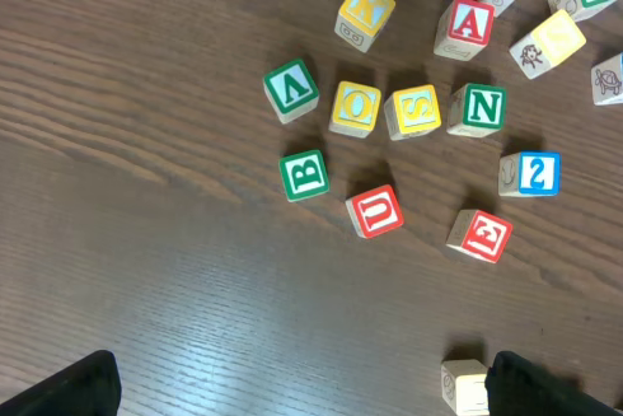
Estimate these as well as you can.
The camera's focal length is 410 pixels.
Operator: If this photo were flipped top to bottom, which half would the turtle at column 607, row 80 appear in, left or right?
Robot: right
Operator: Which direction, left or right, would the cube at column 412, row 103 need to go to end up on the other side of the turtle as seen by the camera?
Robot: right
